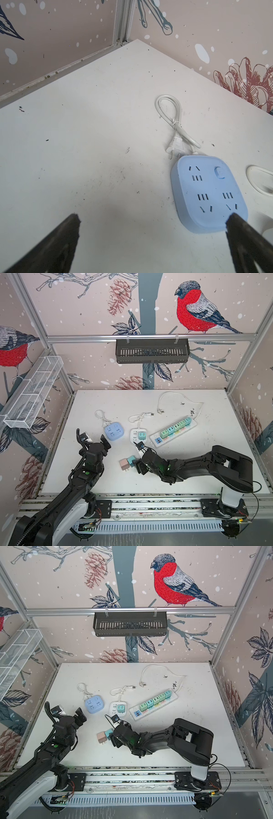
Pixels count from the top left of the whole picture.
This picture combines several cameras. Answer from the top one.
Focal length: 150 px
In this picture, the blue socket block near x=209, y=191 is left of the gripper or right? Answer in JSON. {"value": "right"}
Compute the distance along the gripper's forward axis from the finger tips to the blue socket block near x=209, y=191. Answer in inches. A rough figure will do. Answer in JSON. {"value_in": 4}
